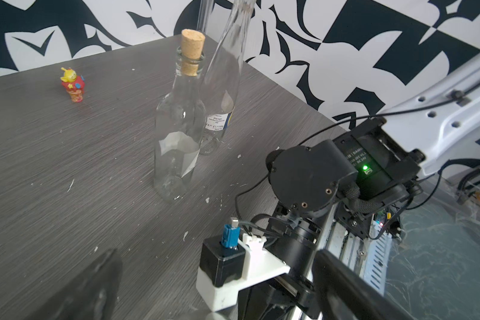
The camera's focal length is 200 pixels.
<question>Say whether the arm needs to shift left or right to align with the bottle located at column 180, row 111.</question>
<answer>Left.</answer>
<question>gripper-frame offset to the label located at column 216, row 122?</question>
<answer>Right: 0.7cm, down: 4.4cm and forward: 29.6cm.</answer>
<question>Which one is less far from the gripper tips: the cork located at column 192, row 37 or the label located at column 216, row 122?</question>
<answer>The cork.</answer>
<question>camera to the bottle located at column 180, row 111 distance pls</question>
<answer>Approx. 23.3cm.</answer>
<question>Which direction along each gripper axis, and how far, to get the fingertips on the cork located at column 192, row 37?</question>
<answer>Left: 1.9cm, up: 8.9cm and forward: 14.8cm.</answer>
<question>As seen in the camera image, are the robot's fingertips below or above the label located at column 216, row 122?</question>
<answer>Below.</answer>
